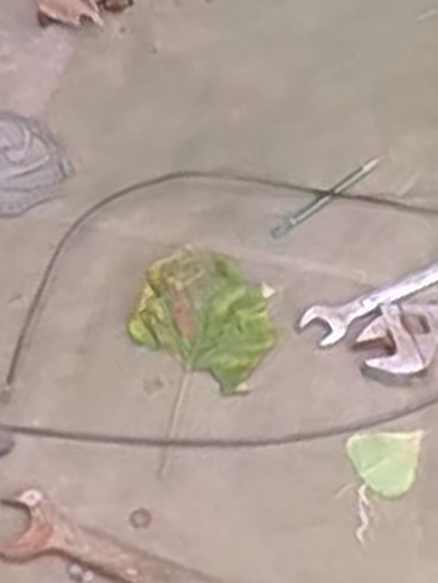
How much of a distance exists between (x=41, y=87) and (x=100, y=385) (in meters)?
0.372

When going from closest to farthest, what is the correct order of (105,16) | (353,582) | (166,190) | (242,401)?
(353,582), (242,401), (166,190), (105,16)

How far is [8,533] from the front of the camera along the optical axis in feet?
2.813

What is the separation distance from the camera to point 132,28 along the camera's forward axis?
120.4cm

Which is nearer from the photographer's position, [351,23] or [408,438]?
[408,438]

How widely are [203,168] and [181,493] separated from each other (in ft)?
1.105

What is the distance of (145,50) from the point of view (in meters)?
1.184

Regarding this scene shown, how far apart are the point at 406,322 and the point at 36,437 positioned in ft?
1.094

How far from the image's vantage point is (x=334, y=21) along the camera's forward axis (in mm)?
1233

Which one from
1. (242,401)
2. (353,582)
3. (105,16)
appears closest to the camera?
(353,582)

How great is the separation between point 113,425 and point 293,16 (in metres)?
0.546

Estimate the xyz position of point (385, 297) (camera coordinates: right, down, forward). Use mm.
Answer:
(150, 4, 1015)

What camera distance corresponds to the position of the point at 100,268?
1.016 m

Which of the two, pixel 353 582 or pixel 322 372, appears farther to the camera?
pixel 322 372

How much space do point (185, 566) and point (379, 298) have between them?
1.006 feet

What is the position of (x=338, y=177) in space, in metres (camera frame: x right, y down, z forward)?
(0.119, -0.112, 1.099)

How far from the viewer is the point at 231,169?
109.0 cm

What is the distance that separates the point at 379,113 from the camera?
1152mm

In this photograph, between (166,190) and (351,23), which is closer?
(166,190)

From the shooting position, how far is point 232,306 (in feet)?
3.266

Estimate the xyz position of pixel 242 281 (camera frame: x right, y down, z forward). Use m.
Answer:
(0.021, -0.010, 1.013)

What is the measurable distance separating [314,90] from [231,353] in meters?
0.343

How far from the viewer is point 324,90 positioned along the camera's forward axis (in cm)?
116.6
